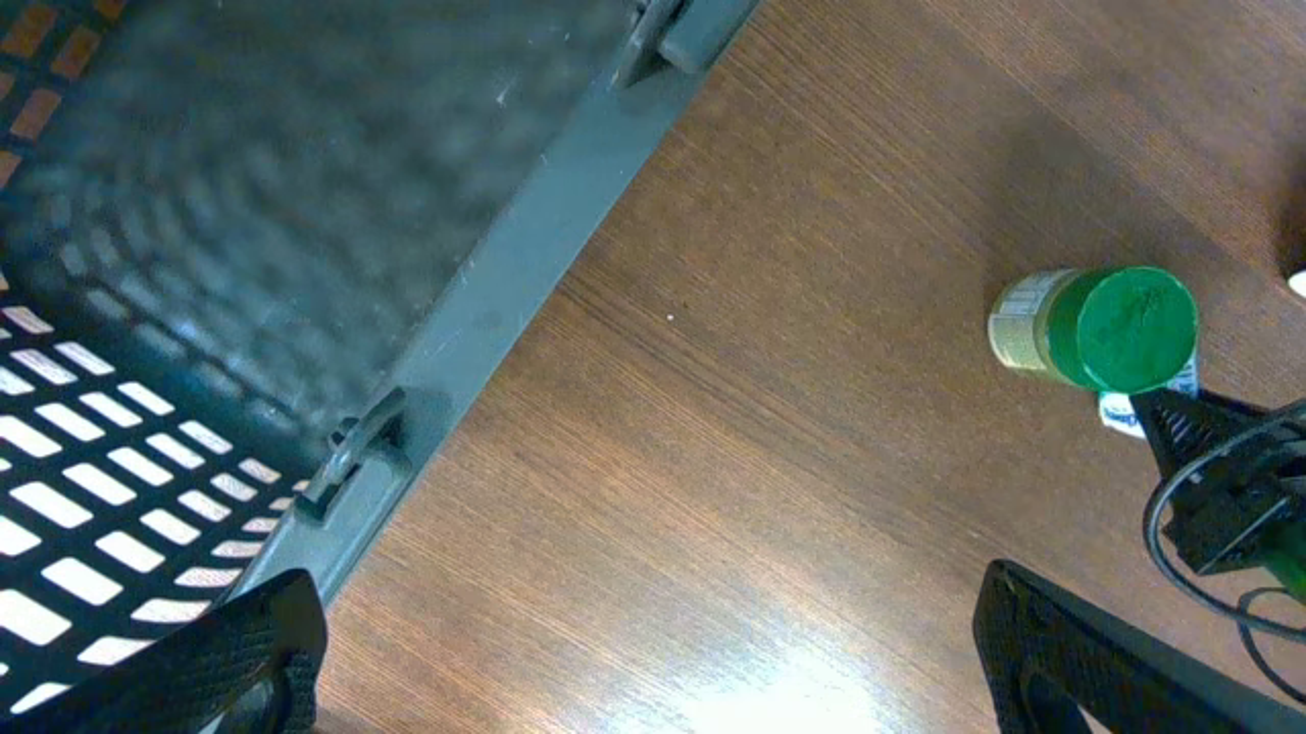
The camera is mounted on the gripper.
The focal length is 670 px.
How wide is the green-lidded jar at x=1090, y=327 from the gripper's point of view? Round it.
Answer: 6 centimetres
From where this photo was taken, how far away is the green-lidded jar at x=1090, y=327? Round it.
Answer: 34 centimetres
